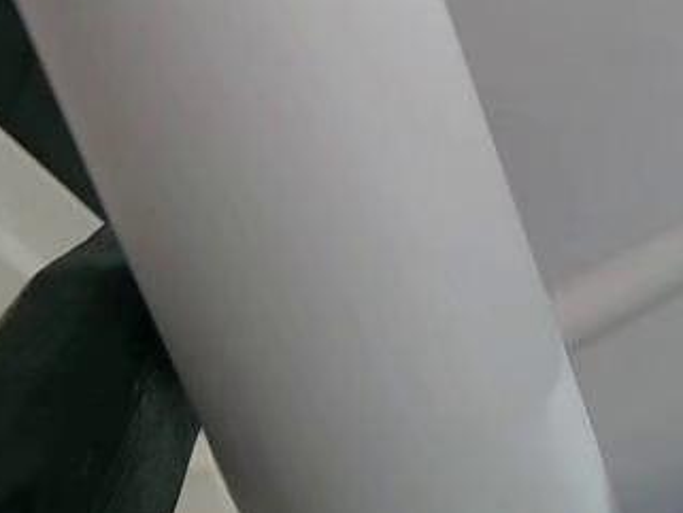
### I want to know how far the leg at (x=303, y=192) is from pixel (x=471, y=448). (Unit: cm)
Approximately 2.5 cm.

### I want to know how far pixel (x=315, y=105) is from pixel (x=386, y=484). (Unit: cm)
Approximately 3.1 cm.

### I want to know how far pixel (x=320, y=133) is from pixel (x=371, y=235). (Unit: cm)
Approximately 0.9 cm.

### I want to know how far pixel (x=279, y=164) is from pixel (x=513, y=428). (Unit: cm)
Approximately 3.0 cm.

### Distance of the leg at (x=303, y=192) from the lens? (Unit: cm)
Approximately 6.5 cm.

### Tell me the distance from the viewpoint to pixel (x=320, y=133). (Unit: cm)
Approximately 6.4 cm.

